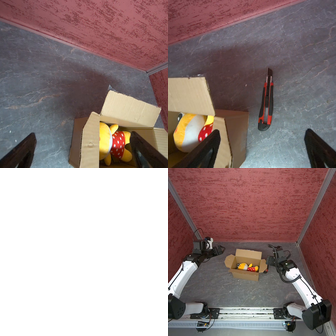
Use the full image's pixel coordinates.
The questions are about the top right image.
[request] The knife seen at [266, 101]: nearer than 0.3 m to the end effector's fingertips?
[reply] yep
